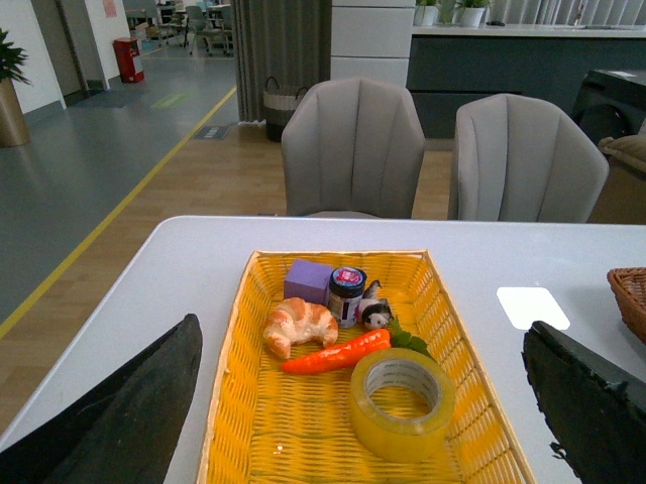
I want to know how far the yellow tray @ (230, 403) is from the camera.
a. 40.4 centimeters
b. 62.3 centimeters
a
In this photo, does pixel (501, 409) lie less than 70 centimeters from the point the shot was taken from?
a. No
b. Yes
b
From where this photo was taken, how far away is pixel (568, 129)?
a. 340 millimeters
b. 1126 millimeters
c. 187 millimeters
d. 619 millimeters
b
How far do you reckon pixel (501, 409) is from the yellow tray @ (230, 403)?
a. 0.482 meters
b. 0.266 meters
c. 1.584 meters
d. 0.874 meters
b
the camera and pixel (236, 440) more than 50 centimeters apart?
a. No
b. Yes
a
